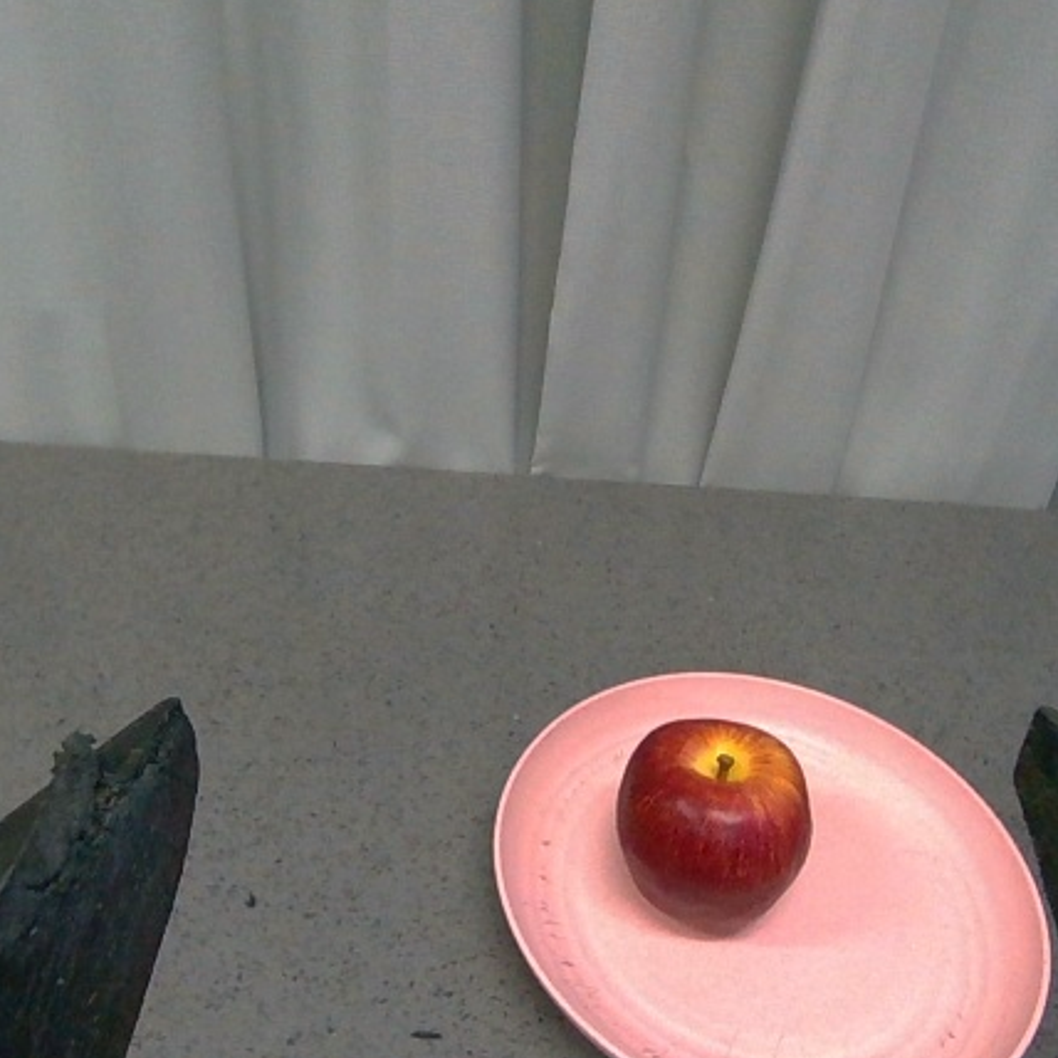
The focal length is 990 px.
how wide would u say the apple is
A rough figure will do. Don't use digits.
Answer: Seventy-six millimetres.
Need depth of the plate from the camera. A rough figure will do. Don't use digits.
Answer: Three hundred ninety-seven millimetres.
In this picture, how far from the camera is the apple? A rough figure will do. Don't use digits.
Answer: Three hundred seventy-two millimetres.
How far is the plate at (908, 962) to the apple at (713, 819)? A rough figure will do. Don't use digits.
Answer: One hundred ten millimetres.
